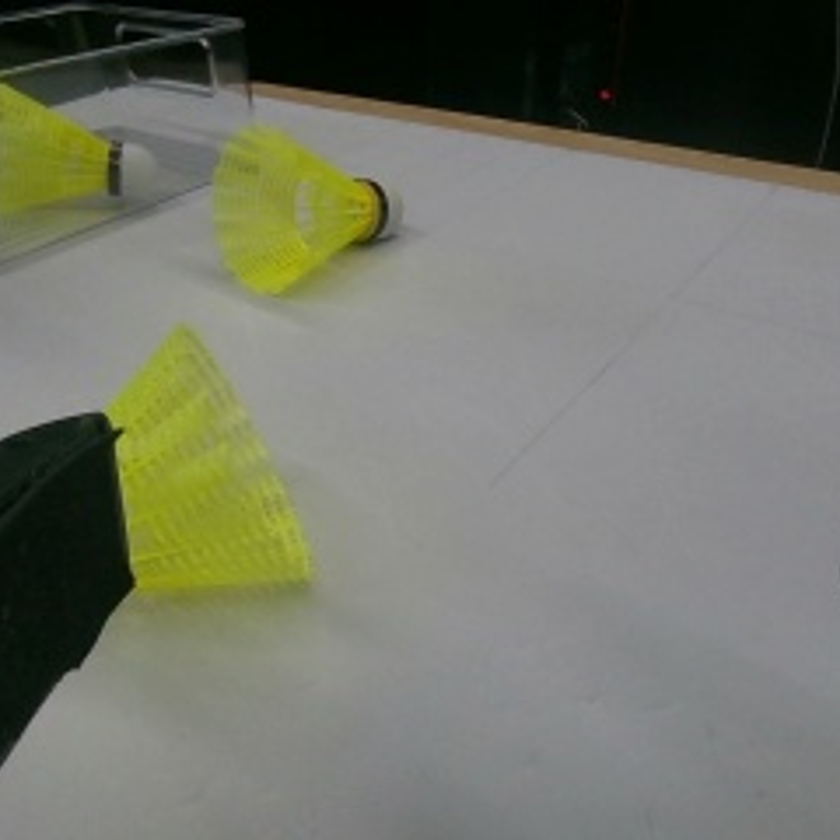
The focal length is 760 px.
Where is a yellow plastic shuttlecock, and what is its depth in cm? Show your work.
Position in the image: (295, 211)
Opposite edges: (254, 289), (323, 163)
Size in pixels = sqrt((323 - 254)^2 + (289 - 163)^2) = 144 px
Actual size ≈ 5.6 cm
Depth = focal length * actual size / size in pixels = 760 * 5.6 / 144 = 29.6 cm
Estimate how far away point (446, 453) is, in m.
0.222
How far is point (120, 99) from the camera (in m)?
0.339
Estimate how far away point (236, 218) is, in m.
0.302
